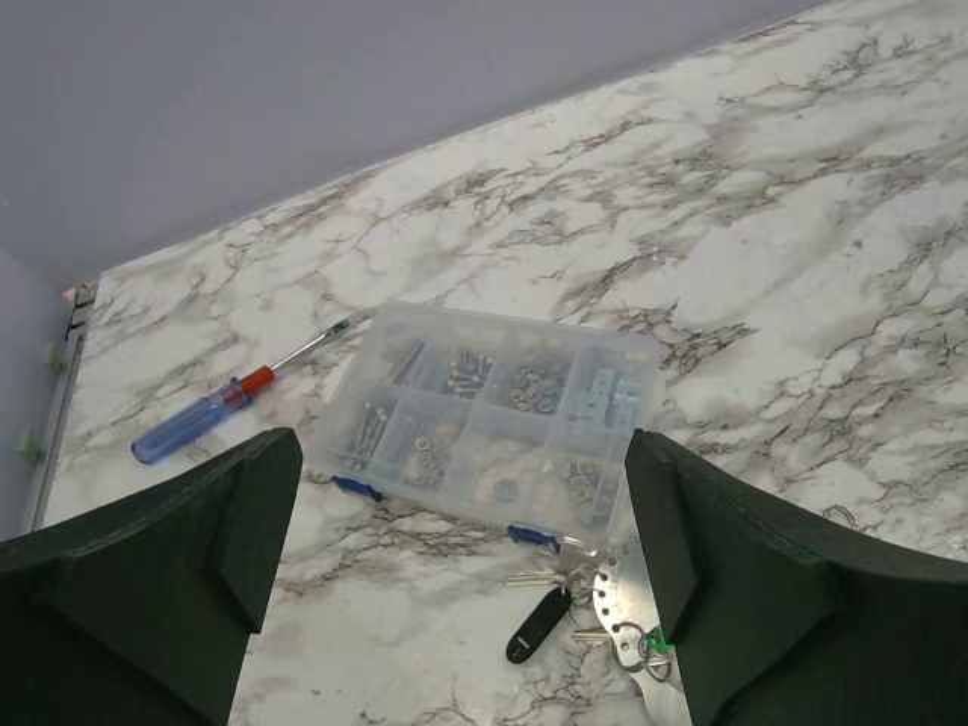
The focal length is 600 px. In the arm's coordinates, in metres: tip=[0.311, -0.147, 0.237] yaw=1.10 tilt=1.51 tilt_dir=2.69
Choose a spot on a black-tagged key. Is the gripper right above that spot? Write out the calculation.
Black-tagged key: at (555, 604)
Going straight down, the gripper lands at: (567, 637)
Error right in the image: about -0.005 m
Error up in the image: about 0.017 m
Image right, in the arm's axes = (cos(yaw), sin(yaw)) = (cos(1.10), sin(1.10)) = (0.454, 0.891)
Image up, in the arm's axes = (-sin(yaw), cos(yaw)) = (-0.891, 0.454)
Move = error right * image right + error up * image up = -0.005 * (0.454, 0.891) + 0.017 * (-0.891, 0.454) = (-0.017, 0.003) m
Goal = tip + move = (0.311, -0.147) + (-0.017, 0.003) = (0.294, -0.144) m
Distance to move = sqrt((-0.017)^2 + 0.003^2) = 0.017 m
Lined up (within 0.02 m)? 0.017 < 0.02, so yes
